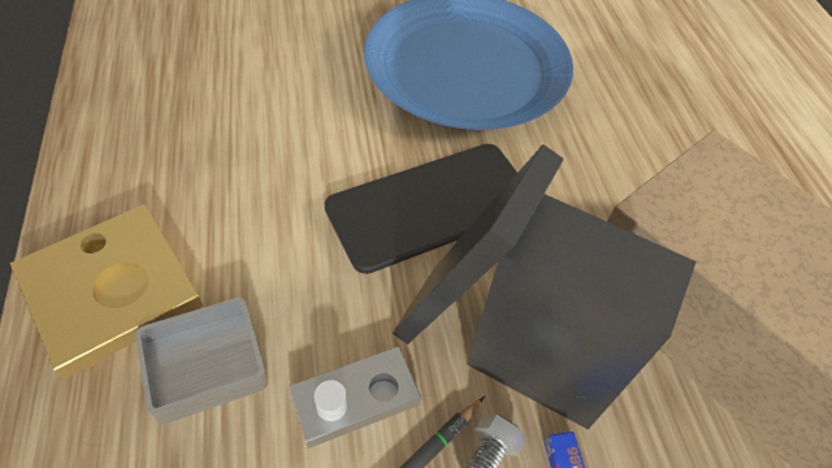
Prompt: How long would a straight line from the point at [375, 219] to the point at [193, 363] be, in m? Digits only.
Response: 0.16

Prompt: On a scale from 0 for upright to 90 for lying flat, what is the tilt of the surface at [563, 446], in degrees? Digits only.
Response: 90

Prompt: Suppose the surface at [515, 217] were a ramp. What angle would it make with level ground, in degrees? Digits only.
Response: 17

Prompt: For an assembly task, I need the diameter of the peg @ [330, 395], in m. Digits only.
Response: 0.02

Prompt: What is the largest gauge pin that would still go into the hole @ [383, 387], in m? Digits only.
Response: 0.02

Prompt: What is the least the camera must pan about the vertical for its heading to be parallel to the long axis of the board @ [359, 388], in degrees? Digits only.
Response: 63

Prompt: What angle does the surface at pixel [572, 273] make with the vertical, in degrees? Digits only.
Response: 90

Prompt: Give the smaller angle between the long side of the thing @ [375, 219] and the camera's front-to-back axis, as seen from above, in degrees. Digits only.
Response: 59

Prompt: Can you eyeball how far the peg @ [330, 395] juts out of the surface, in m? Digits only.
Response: 0.02

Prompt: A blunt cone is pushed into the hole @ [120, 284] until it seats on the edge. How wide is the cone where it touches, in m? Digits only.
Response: 0.04

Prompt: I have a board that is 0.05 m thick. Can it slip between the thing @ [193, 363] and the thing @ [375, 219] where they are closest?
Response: Yes

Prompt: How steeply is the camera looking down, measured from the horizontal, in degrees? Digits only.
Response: 54

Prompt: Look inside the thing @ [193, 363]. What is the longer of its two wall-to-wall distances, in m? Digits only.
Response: 0.06

